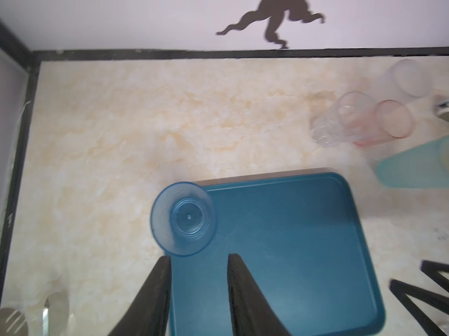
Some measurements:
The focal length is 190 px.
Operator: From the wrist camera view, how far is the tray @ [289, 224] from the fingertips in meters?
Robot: around 0.333 meters
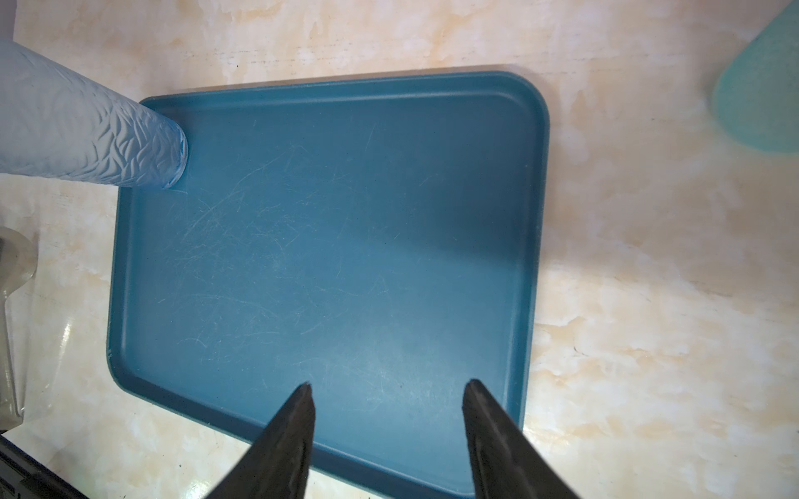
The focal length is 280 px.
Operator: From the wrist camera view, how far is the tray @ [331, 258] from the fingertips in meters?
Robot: around 0.133 meters
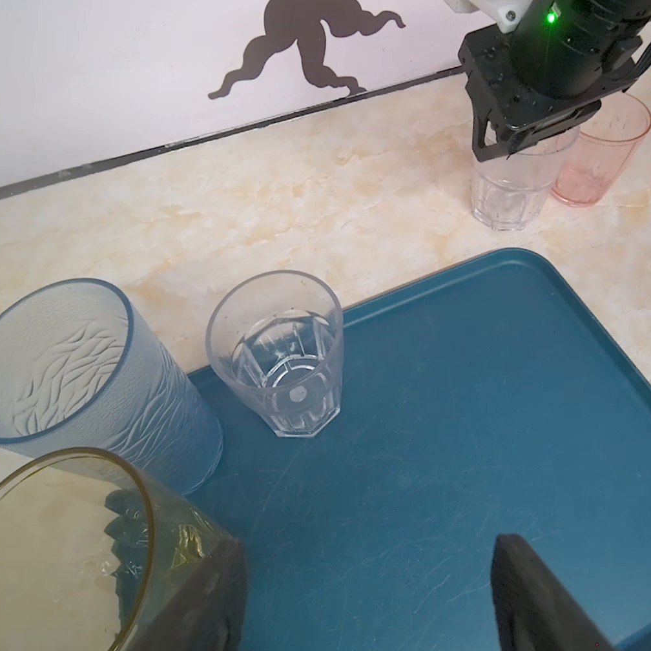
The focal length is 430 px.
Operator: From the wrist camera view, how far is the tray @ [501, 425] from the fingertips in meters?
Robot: around 0.244 meters
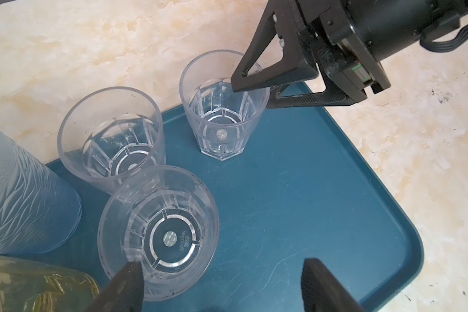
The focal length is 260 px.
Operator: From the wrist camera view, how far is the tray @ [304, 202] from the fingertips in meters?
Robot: around 0.213 meters
